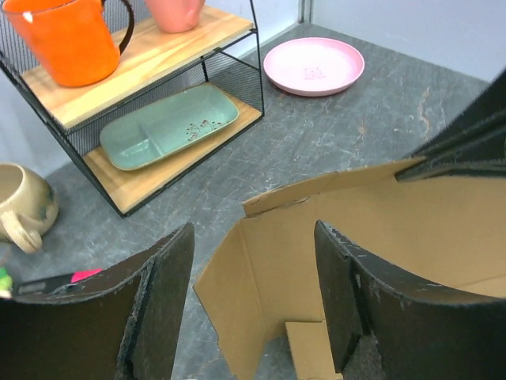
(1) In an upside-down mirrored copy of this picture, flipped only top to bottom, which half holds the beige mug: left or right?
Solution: left
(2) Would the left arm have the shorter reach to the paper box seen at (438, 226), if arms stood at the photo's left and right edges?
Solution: no
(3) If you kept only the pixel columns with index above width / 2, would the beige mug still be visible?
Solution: no
